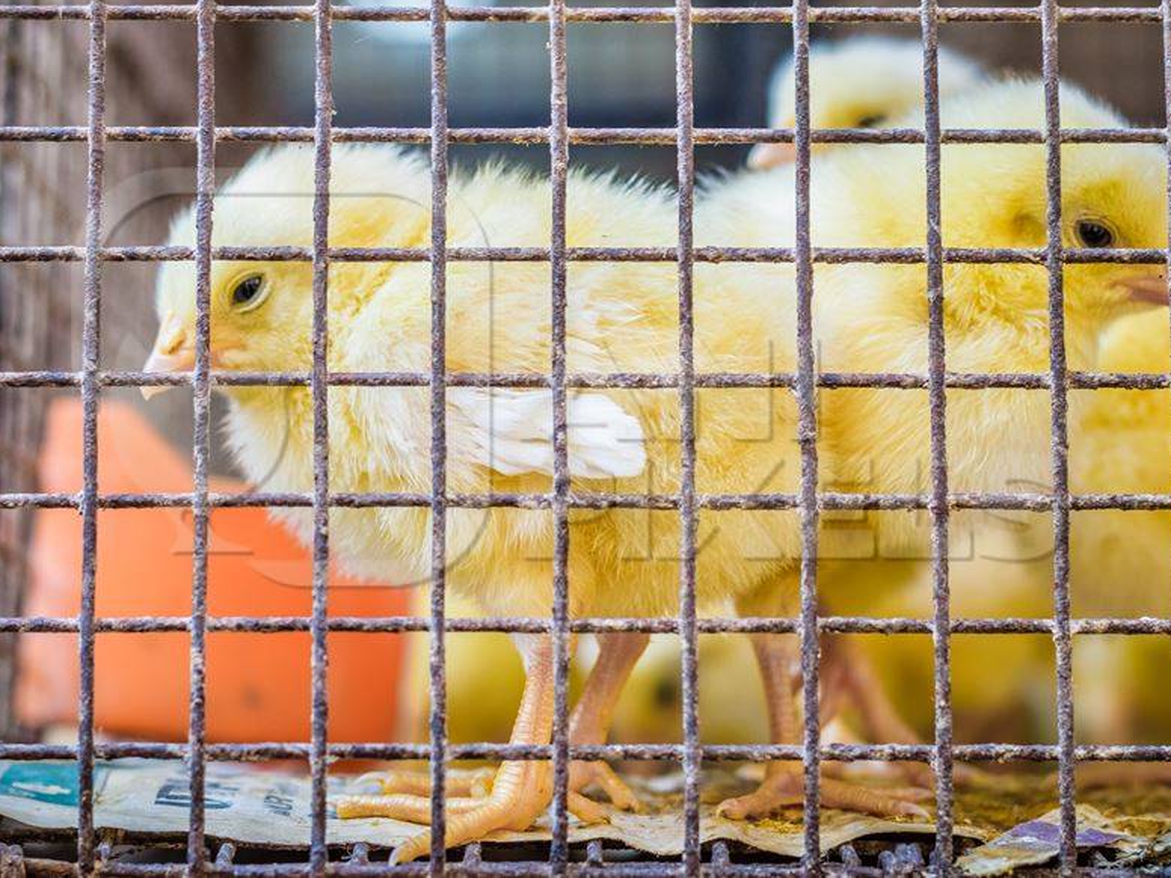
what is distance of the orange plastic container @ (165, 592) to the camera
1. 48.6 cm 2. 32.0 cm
2

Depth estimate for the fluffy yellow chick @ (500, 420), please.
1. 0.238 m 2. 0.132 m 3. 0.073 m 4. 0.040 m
1

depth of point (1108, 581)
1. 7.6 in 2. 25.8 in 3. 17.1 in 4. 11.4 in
4

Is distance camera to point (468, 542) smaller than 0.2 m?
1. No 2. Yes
1

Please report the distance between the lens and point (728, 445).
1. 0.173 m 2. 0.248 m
2

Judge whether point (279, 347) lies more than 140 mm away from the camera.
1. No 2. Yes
2

